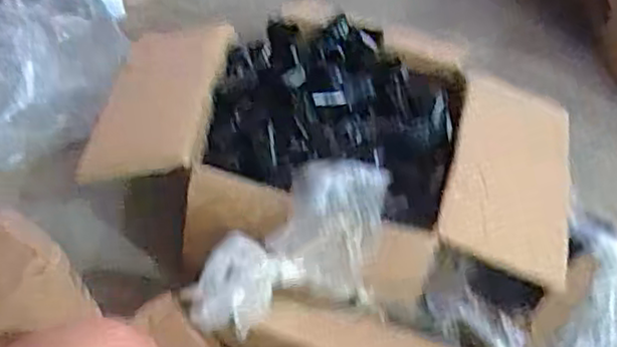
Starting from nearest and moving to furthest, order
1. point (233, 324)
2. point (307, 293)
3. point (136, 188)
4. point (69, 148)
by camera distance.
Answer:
1. point (233, 324)
2. point (307, 293)
3. point (136, 188)
4. point (69, 148)

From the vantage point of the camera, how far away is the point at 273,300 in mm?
717

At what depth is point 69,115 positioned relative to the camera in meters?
0.939

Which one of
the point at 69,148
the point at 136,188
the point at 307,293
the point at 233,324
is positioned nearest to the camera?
the point at 233,324

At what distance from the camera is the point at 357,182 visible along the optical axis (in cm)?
70.8

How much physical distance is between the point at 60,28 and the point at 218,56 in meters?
0.217

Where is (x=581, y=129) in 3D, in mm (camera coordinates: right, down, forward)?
(433, -69, 1155)

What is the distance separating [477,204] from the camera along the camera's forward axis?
81.0 cm

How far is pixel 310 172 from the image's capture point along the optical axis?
0.699 meters

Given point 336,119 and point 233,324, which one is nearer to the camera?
point 233,324

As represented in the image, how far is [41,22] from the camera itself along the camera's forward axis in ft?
3.175

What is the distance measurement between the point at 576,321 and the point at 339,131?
338mm

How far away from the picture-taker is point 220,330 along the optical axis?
24.44 inches

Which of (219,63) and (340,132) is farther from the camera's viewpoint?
(219,63)

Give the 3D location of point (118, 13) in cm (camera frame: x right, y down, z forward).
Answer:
(-26.7, -22.5, 99.8)

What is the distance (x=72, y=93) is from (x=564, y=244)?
2.089 feet

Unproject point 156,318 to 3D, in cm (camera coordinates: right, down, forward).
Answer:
(-14.2, 13.6, 66.3)

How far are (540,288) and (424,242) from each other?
0.401 ft

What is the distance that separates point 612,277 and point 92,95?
675 millimetres

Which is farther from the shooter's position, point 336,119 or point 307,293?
point 336,119

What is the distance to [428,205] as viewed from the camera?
791 millimetres

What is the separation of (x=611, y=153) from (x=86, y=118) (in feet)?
2.554

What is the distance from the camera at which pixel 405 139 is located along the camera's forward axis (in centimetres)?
84.6
